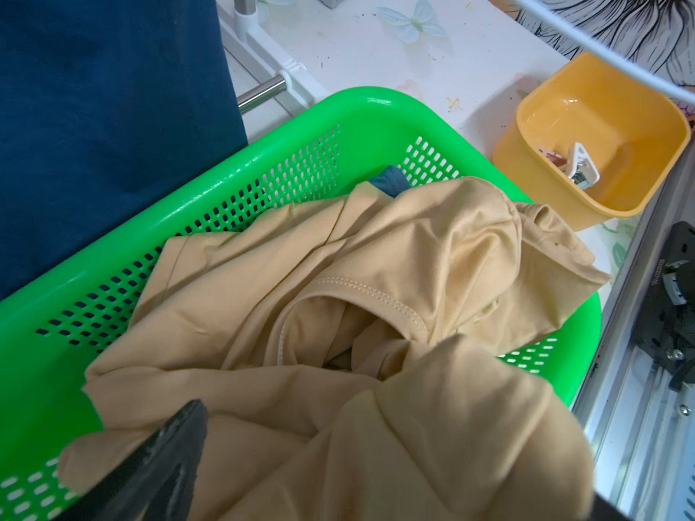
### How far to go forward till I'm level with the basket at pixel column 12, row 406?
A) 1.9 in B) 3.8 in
A

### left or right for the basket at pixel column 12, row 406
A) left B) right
A

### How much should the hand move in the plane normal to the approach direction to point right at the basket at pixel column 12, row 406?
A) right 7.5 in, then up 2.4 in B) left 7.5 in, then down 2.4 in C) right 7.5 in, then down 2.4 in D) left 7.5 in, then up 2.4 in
B

